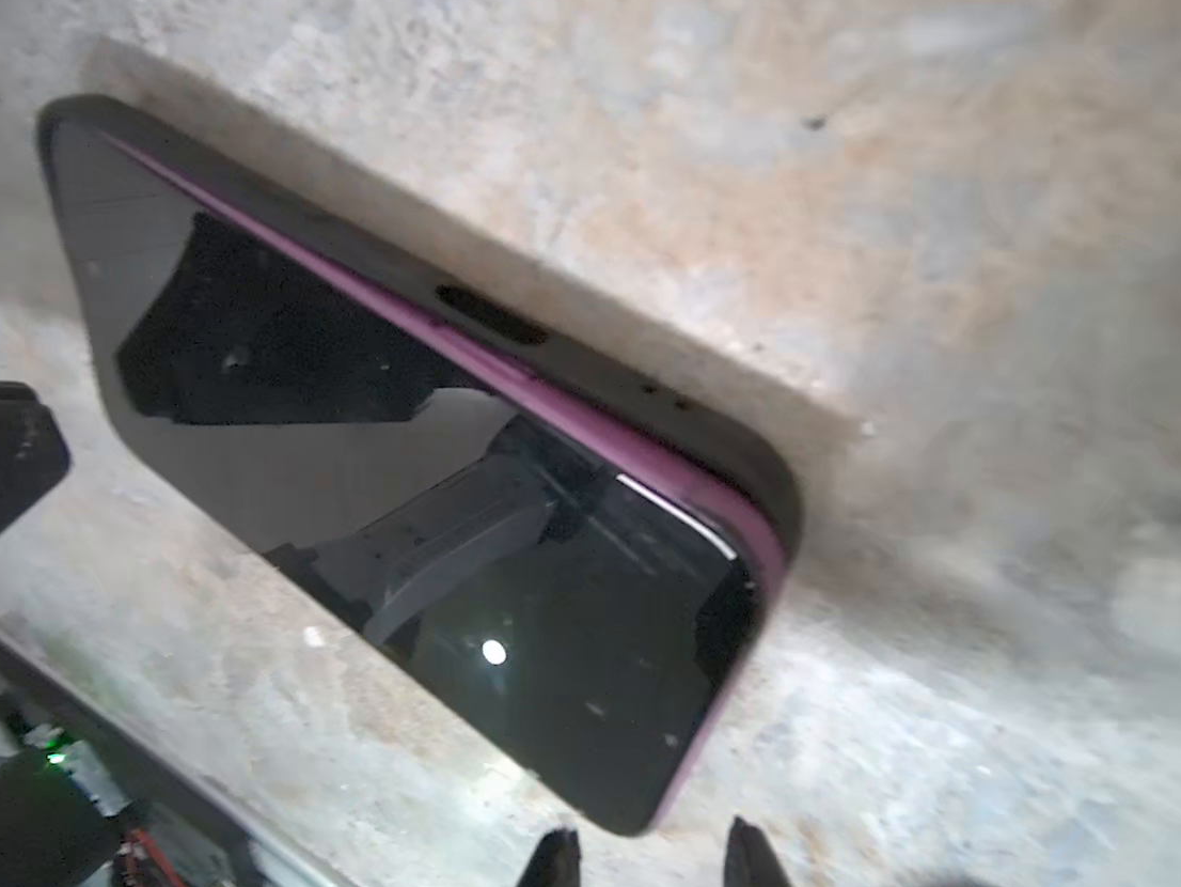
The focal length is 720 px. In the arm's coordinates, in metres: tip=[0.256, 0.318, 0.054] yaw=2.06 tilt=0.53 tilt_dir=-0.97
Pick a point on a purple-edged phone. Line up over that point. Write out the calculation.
Purple-edged phone: pixel (535, 522)
Spot straight below the gripper: (696, 754)
Error right in the image ≈ -0.028 m
Error up in the image ≈ 0.031 m
Image right, in the arm's axes = (cos(yaw), sin(yaw)) = (cos(2.06), sin(2.06)) = (-0.470, 0.883)
Image up, in the arm's axes = (-sin(yaw), cos(yaw)) = (-0.883, -0.470)
Move = error right × image right + error up × image up = -0.028 × (-0.470, 0.883) + 0.031 × (-0.883, -0.470) = (-0.014, -0.039) m
New position = tip + move = (0.256, 0.318) + (-0.014, -0.039) = (0.242, 0.279) m
Length of the move = √((-0.014)² + (-0.039)²) = 0.041 m
Lined up already (within 0.02 m)? 0.041 ≥ 0.02, so no
